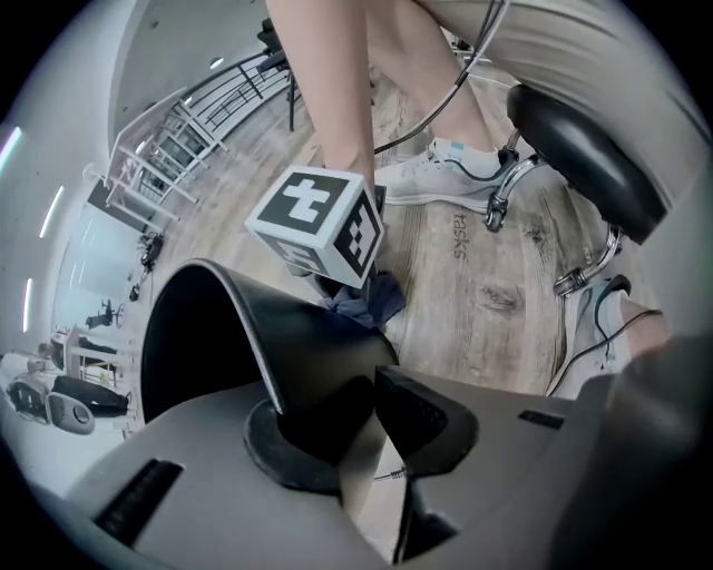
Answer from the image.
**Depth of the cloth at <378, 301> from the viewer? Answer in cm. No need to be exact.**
25 cm

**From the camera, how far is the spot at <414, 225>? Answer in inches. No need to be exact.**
13 in

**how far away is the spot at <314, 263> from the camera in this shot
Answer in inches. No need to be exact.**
5 in

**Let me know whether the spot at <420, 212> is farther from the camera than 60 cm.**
no

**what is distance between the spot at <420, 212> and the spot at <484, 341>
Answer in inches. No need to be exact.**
11 in

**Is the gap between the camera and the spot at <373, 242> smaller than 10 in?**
yes

